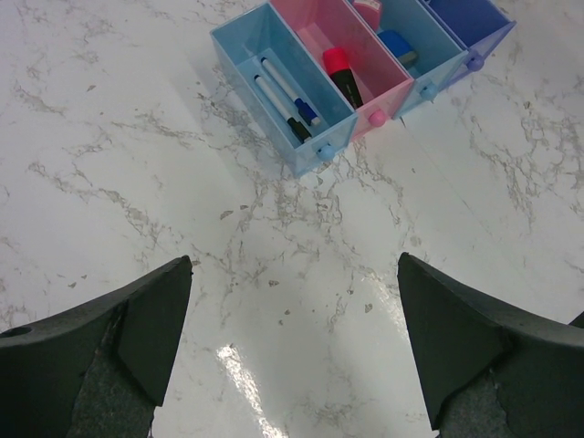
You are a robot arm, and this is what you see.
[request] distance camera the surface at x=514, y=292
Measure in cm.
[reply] 39.5
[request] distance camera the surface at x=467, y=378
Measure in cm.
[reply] 8.8
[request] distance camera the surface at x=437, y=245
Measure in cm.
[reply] 40.3
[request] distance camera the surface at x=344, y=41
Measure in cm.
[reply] 43.3
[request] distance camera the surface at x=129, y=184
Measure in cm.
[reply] 39.7
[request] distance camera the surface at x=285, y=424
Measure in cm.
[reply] 34.5
